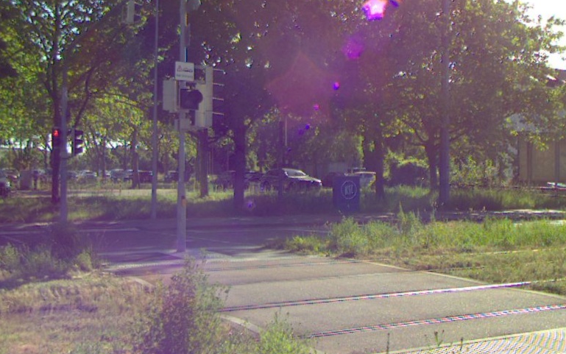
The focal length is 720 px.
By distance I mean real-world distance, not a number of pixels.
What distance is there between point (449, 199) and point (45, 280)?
27.5m

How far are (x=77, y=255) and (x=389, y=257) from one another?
4.96 metres

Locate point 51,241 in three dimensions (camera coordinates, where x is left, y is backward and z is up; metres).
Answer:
(3.88, -12.14, -1.04)

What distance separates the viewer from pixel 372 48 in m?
30.4

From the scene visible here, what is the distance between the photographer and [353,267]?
1107 centimetres

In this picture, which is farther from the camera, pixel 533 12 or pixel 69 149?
pixel 533 12

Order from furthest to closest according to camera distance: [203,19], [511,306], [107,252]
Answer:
[203,19], [107,252], [511,306]

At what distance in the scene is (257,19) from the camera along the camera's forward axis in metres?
26.3

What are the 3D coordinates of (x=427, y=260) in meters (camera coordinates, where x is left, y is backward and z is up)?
(-2.31, -11.58, -1.27)

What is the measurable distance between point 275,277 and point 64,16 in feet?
86.9

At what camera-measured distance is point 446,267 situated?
10806 mm

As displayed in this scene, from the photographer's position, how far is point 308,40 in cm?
2787

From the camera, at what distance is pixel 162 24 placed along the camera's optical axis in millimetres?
27676

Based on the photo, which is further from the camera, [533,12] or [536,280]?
[533,12]

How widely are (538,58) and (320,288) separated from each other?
131 ft

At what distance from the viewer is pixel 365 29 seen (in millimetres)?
32729

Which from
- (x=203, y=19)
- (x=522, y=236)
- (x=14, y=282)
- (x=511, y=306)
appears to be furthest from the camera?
(x=203, y=19)

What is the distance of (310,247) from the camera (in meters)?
13.5

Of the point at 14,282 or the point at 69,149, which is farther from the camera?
the point at 69,149

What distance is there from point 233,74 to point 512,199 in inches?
676

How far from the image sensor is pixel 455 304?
7.92 metres

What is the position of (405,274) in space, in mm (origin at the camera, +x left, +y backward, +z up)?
(-1714, -10183, -1305)

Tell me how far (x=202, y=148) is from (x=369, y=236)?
24936 mm
